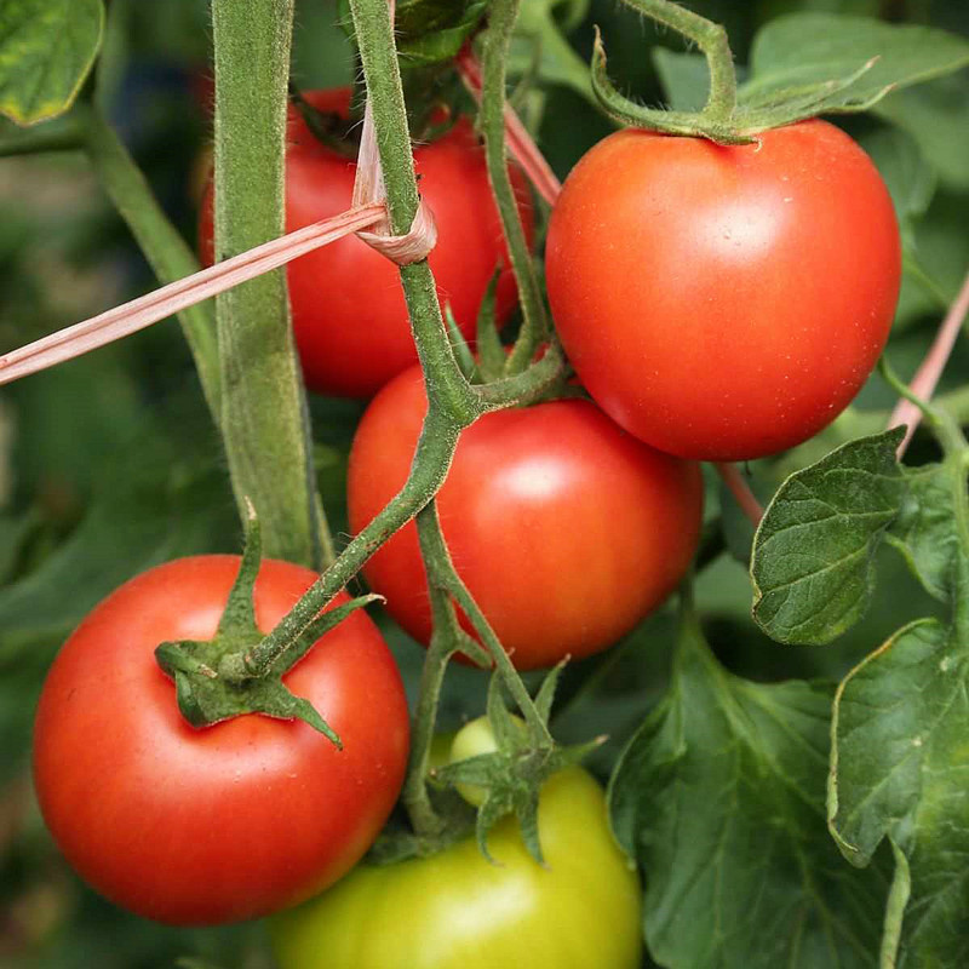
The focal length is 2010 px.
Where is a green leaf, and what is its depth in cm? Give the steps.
Pixel: (825, 542)
Endpoints: (777, 638), (890, 430)
Size in the image = √((890 − 777)² + (638 − 430)²) = 237 px
True size ≈ 4.5 cm
Depth = focal length × true size ÷ size in the image = 2010 × 4.5 ÷ 237 = 38.2 cm
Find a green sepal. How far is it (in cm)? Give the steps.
Pixel: (230, 657)
Endpoints: (194, 724), (361, 596)
Size in the image = √((361 − 194)² + (724 − 596)²) = 210 px
True size ≈ 3.9 cm
Depth = focal length × true size ÷ size in the image = 2010 × 3.9 ÷ 210 = 37.3 cm
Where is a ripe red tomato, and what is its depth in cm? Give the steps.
Pixel: (223, 773)
Endpoints: (34, 744), (405, 766)
Size in the image = √((405 − 34)² + (766 − 744)²) = 372 px
True size ≈ 6.9 cm
Depth = focal length × true size ÷ size in the image = 2010 × 6.9 ÷ 372 = 37.3 cm
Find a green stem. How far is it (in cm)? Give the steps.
Pixel: (428, 693)
Endpoints: (420, 833), (435, 504)
Size in the image = √((435 − 420)² + (833 − 504)²) = 329 px
True size ≈ 6.5 cm
Depth = focal length × true size ÷ size in the image = 2010 × 6.5 ÷ 329 = 39.7 cm
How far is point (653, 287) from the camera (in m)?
0.36
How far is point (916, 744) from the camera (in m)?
0.38
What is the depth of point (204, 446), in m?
0.51
